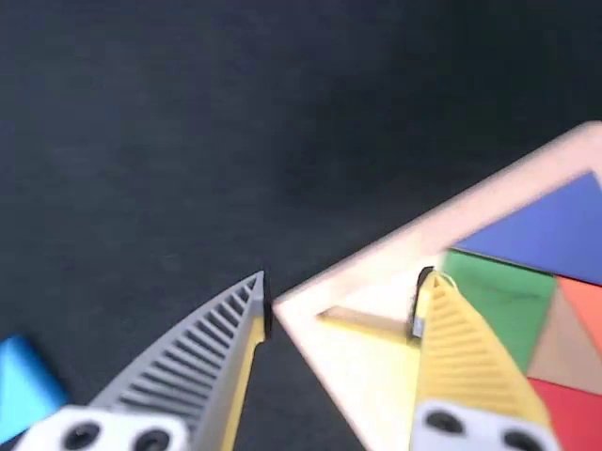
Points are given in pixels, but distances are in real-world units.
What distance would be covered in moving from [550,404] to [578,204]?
0.221 ft

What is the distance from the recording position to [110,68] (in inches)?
5.49

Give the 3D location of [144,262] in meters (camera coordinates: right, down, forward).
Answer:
(-0.052, 0.015, 0.152)

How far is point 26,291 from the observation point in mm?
163

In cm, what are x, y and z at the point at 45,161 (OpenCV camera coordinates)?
(-8.5, -2.0, 14.9)

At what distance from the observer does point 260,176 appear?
0.463 ft

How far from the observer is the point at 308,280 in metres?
0.146

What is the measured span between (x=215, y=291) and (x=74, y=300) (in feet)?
0.180

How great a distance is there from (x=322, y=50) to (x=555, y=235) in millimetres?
90

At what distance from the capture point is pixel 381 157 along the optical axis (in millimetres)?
136

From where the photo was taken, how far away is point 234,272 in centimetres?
14.9

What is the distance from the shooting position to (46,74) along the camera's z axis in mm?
143

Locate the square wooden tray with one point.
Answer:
[395, 255]

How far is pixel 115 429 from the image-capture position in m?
0.070

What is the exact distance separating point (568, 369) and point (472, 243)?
54mm
